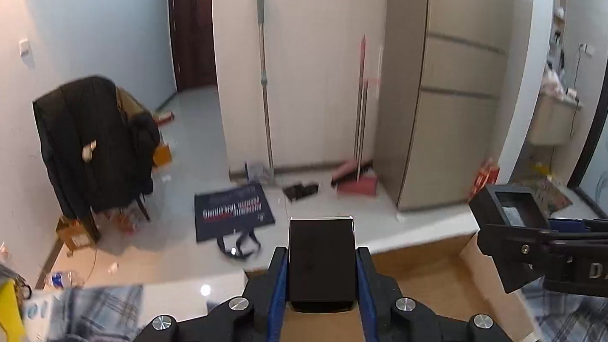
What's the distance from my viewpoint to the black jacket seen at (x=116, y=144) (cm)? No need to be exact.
87 centimetres
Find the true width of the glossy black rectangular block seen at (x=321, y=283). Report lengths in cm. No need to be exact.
3 centimetres
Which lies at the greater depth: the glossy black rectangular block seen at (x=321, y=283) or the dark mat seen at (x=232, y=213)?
the dark mat
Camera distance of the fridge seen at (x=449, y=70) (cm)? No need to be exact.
97 centimetres
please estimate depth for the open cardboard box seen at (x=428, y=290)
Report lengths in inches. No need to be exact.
9 inches
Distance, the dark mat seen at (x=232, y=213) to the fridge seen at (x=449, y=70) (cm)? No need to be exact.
132 centimetres
